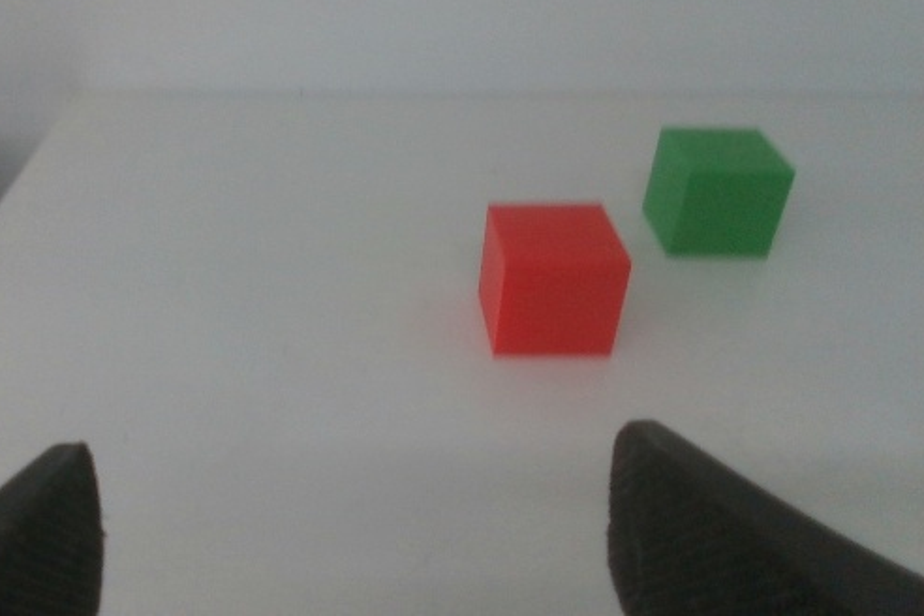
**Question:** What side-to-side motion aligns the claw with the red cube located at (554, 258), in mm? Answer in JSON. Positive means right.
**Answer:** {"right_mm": 83}

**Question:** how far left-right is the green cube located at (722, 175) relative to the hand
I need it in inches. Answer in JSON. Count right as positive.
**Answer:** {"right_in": 7.1}

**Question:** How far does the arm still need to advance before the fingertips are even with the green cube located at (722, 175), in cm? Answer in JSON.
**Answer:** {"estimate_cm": 29.6}

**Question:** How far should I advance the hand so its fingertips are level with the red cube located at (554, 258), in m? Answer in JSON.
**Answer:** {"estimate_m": 0.218}

